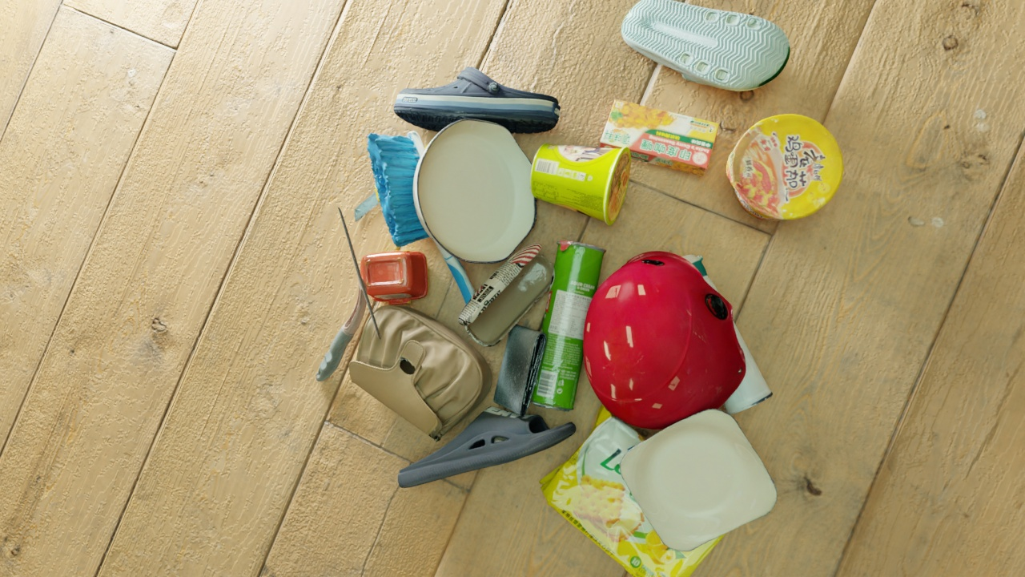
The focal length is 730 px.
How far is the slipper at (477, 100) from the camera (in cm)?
108.0
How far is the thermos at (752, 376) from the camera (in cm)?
101.7
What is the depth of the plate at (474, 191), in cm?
104.4
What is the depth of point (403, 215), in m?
1.024
